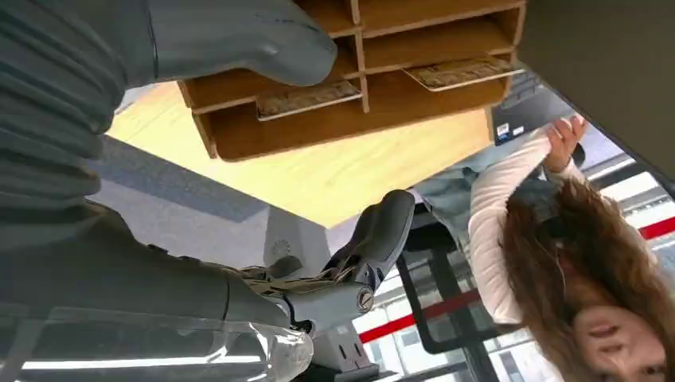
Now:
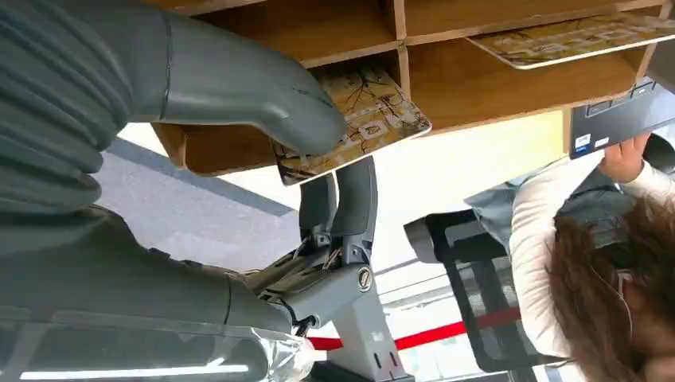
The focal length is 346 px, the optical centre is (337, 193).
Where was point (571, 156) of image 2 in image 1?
[496, 143]
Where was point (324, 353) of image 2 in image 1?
hidden
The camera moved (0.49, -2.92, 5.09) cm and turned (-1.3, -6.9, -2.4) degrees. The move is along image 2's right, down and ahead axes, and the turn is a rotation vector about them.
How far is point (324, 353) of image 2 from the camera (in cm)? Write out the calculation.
In image 1: hidden, so can't triangulate
Depth ≈ 121.8 cm
